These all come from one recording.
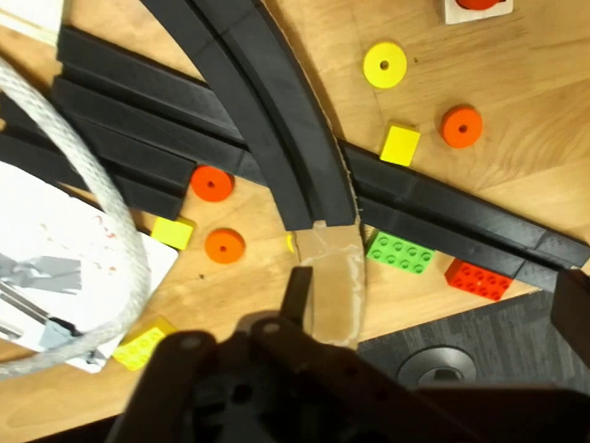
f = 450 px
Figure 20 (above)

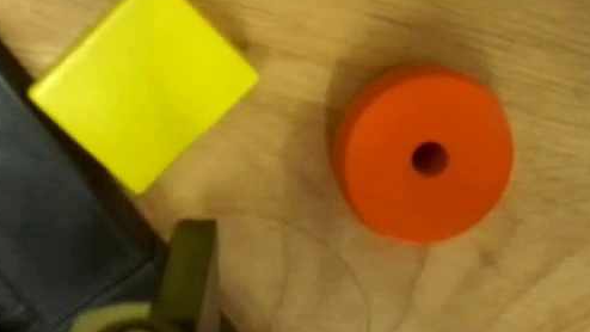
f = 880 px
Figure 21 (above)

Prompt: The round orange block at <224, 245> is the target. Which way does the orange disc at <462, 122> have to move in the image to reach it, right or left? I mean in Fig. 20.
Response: left

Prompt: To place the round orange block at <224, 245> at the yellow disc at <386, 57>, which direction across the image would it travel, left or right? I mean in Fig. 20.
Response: right

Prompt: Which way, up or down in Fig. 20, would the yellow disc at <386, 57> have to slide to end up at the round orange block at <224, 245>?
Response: down

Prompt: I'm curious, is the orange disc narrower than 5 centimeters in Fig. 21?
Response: yes

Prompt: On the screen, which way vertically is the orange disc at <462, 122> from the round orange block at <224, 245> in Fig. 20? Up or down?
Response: up

